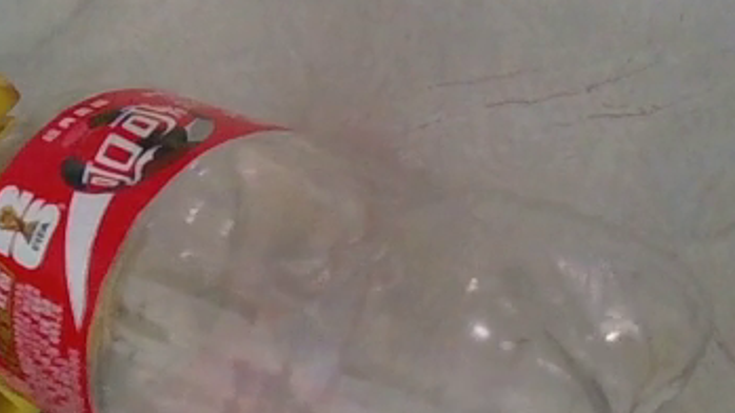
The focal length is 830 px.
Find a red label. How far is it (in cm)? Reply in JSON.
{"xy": [66, 203], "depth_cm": 12.0}
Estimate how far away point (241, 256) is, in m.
0.121
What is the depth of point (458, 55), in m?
0.150
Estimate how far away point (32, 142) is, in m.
0.129
